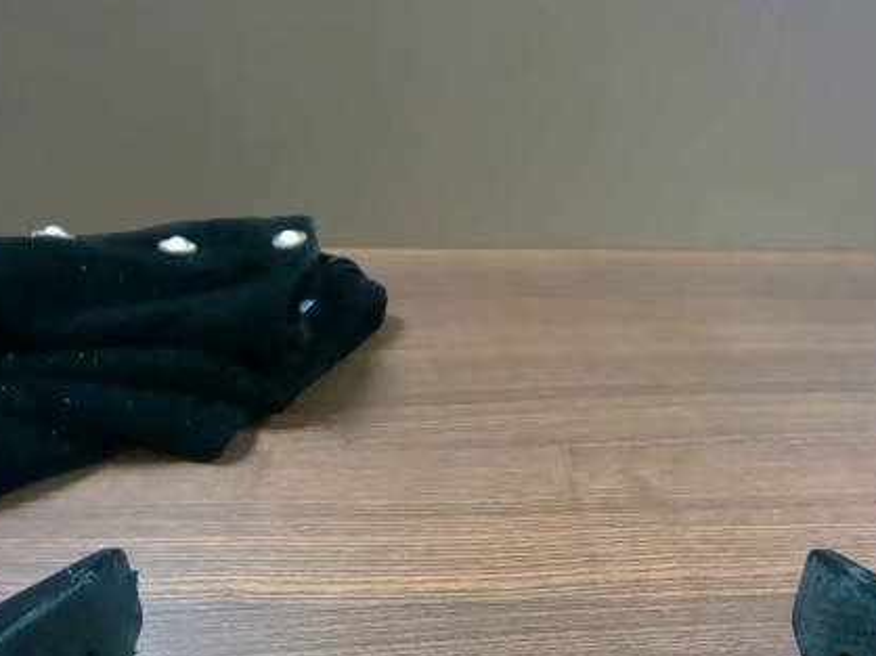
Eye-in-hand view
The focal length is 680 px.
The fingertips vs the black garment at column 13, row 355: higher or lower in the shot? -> The fingertips are lower in the shot.
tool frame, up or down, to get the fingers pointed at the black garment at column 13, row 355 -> Move the gripper down.
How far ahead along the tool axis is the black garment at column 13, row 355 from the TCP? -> 232 mm in the pointing direction.
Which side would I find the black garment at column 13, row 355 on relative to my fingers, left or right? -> Left.
